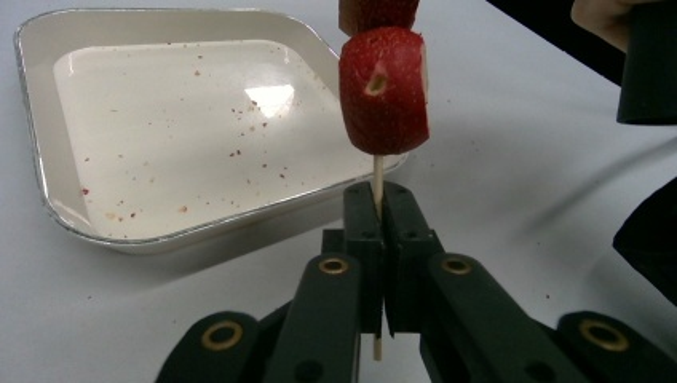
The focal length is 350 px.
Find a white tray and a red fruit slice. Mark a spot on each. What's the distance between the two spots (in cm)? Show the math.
White tray: at (187, 123), depth ~ 16.4 cm
Red fruit slice: at (382, 63), depth ~ 7.5 cm
Gap in the image plane ~ 8.1 cm
Depth gap = 16.4 - 7.5 = 8.9 cm
Distance = sqrt(gap in the image plane**2 + depth gap**2) = sqrt(8.1**2 + 8.9**2) = 12.0 cm
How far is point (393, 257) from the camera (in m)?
0.077
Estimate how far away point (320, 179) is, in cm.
16.3
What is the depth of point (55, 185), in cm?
11.4
